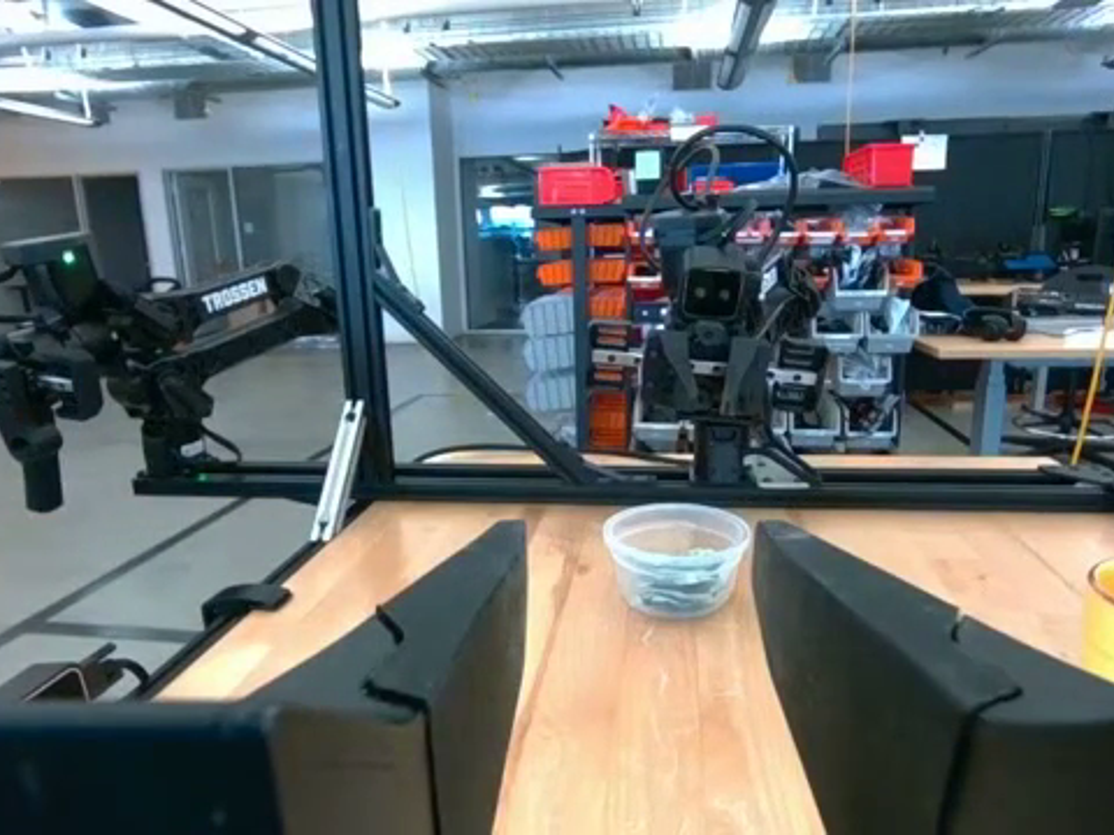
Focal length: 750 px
[request] How much jaw opening does the cup at (637, 569) require?
[reply] 83 mm.
[request] Estimate the camera's range to the cup at (637, 569).
[reply] 500 mm.
